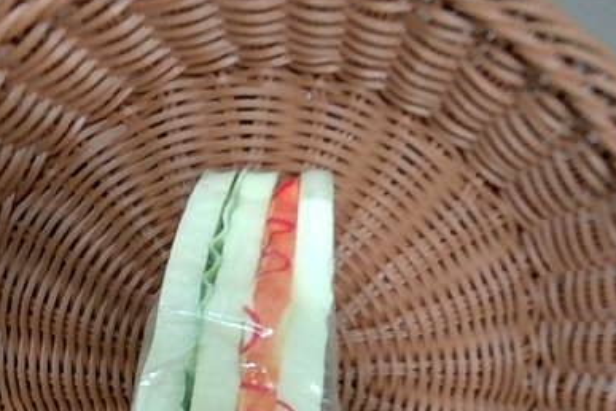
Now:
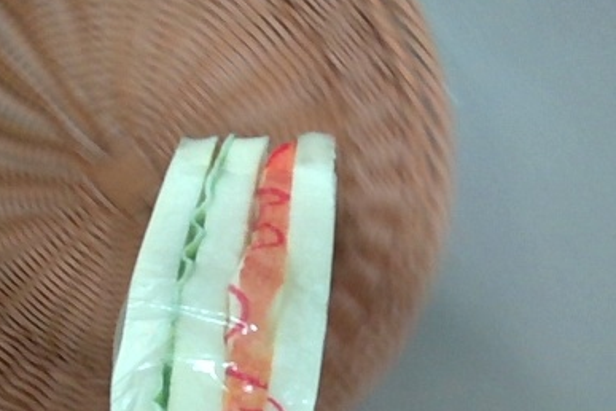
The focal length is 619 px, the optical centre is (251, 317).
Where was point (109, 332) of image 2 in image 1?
out of view
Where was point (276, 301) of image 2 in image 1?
moved
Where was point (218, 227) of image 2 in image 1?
moved
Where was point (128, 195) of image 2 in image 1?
hidden
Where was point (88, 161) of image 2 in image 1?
hidden
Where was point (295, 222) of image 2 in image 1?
moved
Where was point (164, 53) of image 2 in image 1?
hidden
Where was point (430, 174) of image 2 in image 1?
out of view
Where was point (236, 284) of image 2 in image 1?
moved
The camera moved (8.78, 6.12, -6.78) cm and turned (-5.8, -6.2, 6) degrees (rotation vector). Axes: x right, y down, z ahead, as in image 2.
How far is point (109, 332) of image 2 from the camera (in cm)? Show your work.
Same point in image 1: out of view, so can't triangulate
Estimated depth ≈ 33.4 cm
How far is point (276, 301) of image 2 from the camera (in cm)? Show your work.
Same point in image 1: it moved, so can't triangulate
Estimated depth ≈ 14.4 cm
